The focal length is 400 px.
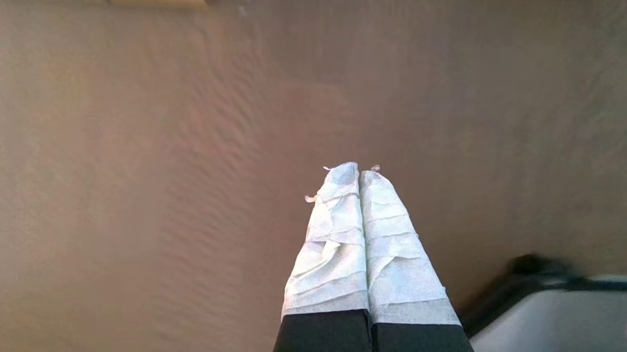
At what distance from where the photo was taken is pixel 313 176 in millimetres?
649

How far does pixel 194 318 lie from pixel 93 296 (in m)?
0.166

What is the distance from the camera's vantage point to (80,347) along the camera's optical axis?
2.063 feet

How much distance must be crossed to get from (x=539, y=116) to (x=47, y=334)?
879mm

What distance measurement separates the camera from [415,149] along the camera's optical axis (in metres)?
0.654

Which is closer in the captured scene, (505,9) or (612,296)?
(612,296)

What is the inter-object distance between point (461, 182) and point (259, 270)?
0.360 metres

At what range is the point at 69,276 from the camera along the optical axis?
634 mm

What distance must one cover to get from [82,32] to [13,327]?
1.604 feet

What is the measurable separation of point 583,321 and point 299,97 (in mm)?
481

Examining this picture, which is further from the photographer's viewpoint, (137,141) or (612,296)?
(137,141)

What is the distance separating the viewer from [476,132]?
656 millimetres

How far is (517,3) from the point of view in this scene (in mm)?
664

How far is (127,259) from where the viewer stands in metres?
0.635

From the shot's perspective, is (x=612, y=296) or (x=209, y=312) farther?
(x=209, y=312)

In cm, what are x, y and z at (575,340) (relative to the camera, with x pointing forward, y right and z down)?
(39.1, 26.7, 16.8)

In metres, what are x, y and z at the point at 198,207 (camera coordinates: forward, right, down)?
(0.638, -0.183, 0.050)

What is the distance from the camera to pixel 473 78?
0.659m

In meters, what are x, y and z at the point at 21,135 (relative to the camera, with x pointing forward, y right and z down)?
(0.641, -0.467, -0.064)

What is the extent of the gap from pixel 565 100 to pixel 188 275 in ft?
2.238

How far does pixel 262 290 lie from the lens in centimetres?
63.5
